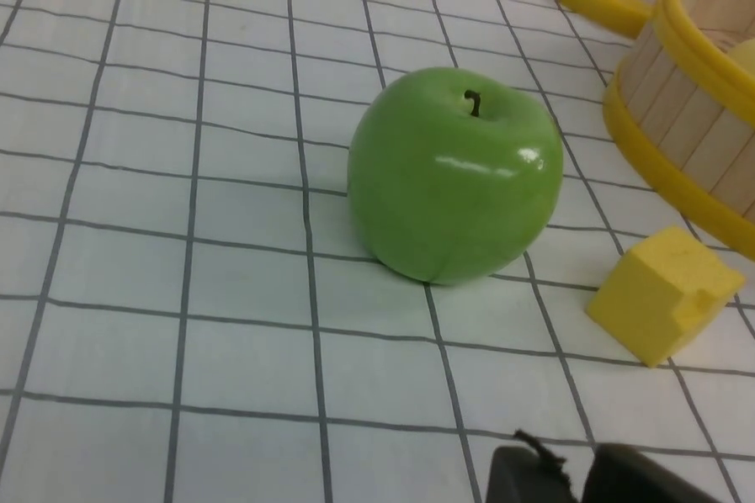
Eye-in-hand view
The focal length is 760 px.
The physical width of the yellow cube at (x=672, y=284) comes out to 4.8 centimeters.
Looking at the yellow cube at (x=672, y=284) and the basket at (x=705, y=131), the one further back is the basket.
